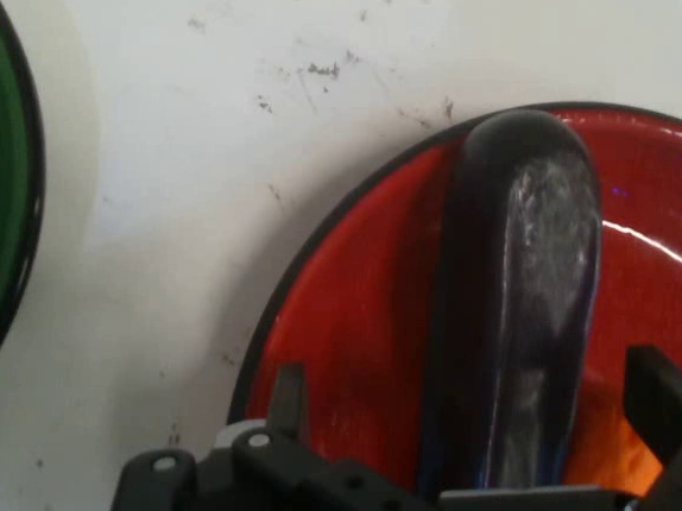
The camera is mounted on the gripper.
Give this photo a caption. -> A dark eggplant on a red plate, seen from above a gripper.
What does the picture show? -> A dark, glossy toy-like eggplant lies on a red plate with a black rim, with a gripper in front and the edge of a green dish at the left on a scuffed white surface.
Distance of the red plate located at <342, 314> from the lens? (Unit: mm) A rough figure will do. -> 232
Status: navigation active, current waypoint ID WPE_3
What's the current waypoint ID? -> WPE_3
